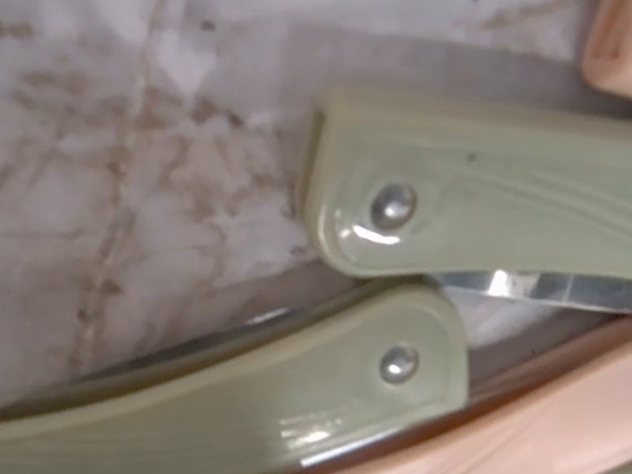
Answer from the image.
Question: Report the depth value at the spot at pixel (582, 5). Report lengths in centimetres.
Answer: around 8.3 centimetres

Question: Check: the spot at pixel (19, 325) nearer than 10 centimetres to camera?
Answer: yes

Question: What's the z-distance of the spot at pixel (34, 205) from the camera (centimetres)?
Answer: around 7.1 centimetres

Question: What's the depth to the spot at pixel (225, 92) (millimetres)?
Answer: around 74 millimetres

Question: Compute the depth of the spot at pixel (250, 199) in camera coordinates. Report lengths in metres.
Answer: around 0.079 metres

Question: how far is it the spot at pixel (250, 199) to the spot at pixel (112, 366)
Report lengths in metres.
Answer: around 0.030 metres

